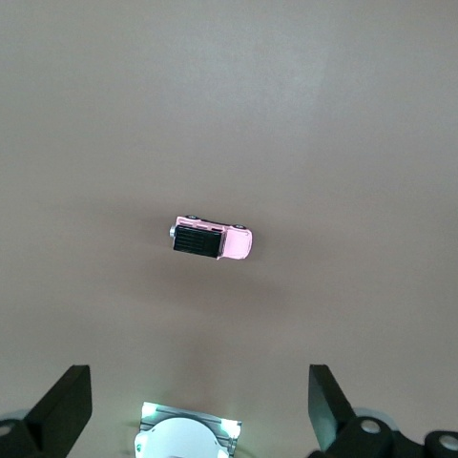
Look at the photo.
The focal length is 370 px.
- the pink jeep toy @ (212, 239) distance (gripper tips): 0.412 m
